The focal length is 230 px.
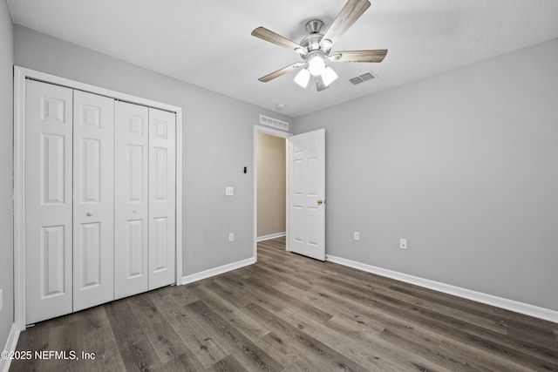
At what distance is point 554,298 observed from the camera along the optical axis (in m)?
2.07

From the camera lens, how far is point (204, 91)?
10.2 feet

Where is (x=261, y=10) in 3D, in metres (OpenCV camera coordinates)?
(-0.13, -1.35, 1.76)

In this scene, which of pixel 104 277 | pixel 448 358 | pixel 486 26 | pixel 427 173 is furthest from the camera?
pixel 427 173

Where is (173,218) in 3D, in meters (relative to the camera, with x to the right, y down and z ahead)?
(-1.30, 0.40, 2.80)

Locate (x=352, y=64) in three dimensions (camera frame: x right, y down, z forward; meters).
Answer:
(0.80, -1.33, 2.48)

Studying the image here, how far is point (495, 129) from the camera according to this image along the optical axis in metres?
2.36

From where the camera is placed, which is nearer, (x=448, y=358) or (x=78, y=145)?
(x=448, y=358)

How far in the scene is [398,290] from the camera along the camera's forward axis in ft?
8.82

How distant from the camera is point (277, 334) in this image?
1.88 meters

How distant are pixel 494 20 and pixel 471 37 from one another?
22 cm

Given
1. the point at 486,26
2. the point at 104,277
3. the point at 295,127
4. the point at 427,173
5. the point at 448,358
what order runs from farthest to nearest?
the point at 295,127 → the point at 427,173 → the point at 104,277 → the point at 486,26 → the point at 448,358

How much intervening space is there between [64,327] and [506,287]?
4.15m

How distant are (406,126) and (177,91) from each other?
2963 millimetres

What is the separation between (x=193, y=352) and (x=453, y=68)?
3.76 m

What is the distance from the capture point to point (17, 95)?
6.12ft

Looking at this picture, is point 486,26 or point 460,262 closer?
point 486,26

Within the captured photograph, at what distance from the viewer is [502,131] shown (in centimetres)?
233

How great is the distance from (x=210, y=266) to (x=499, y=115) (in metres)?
3.77

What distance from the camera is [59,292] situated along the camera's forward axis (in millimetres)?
2078

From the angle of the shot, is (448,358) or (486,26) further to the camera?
(486,26)

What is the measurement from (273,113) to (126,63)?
2.16m

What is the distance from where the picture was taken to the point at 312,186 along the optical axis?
3891 millimetres
